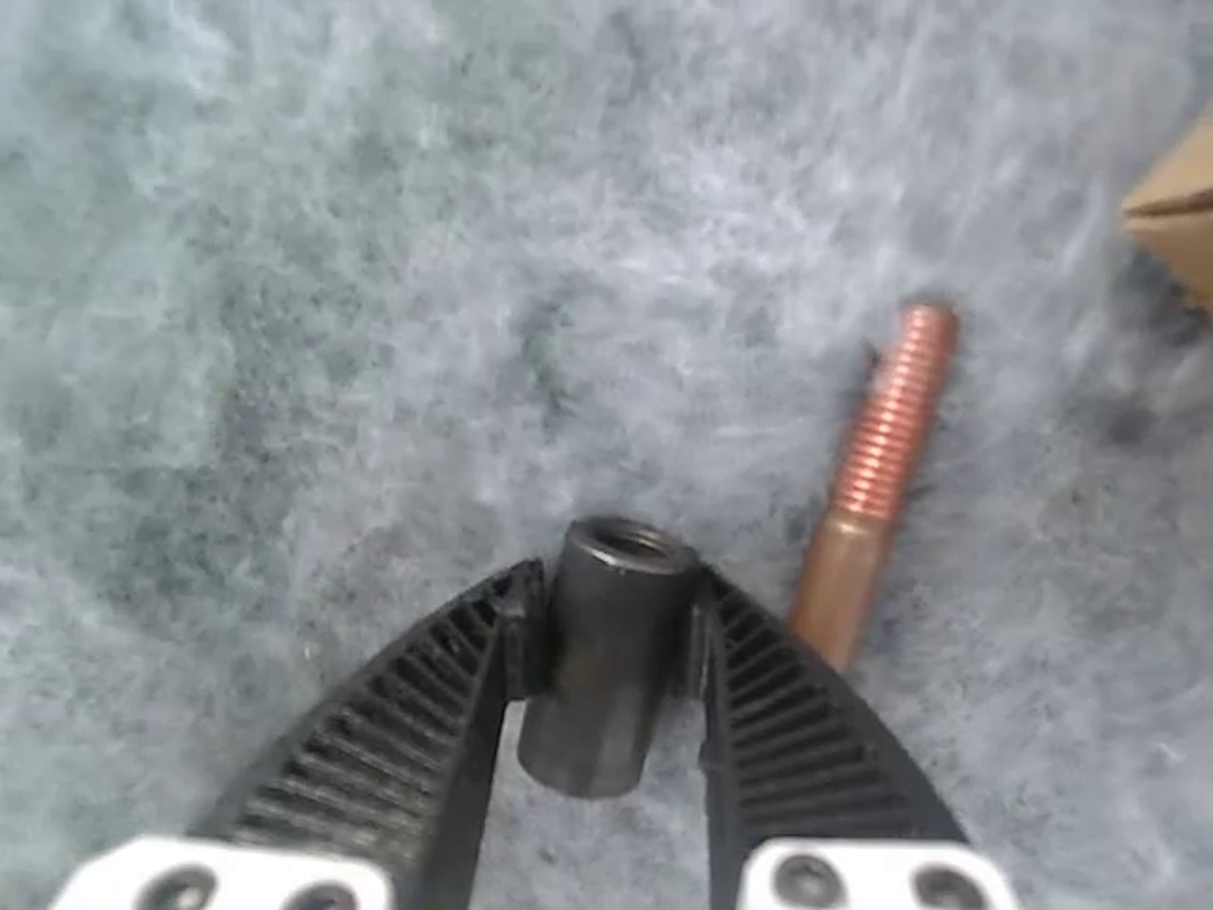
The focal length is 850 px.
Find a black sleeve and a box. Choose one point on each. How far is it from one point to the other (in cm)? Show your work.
Black sleeve: pixel (603, 664), depth ≈ 11.3 cm
Box: pixel (1179, 200), depth ≈ 9.5 cm
Offset in the image plane ≈ 8.6 cm
Depth offset = 11.3 − 9.5 = 1.8 cm
Total distance = √(offset in the image plane² + depth offset²) = √(8.6² + 1.8²) = 8.8 cm
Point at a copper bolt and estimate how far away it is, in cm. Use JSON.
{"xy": [872, 484], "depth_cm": 11.1}
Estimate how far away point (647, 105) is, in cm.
11.1
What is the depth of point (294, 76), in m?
0.115
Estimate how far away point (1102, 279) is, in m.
0.110
